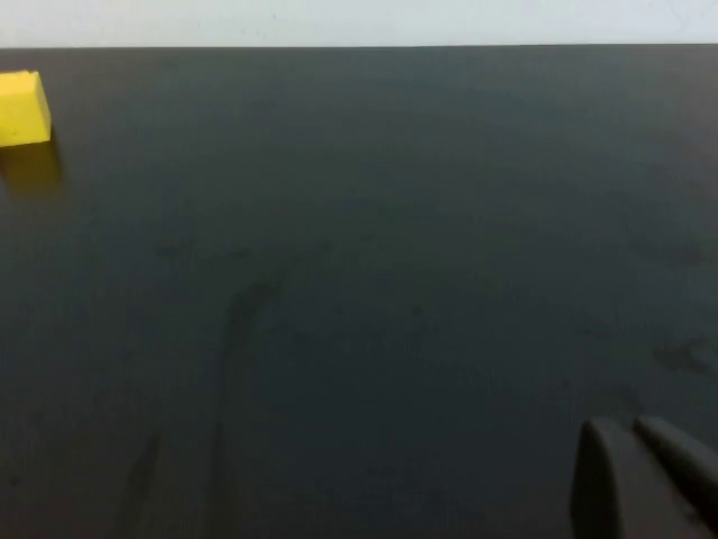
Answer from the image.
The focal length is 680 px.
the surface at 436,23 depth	59 cm
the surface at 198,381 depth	29 cm
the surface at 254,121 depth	46 cm
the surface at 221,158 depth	43 cm
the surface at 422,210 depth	39 cm
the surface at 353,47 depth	57 cm
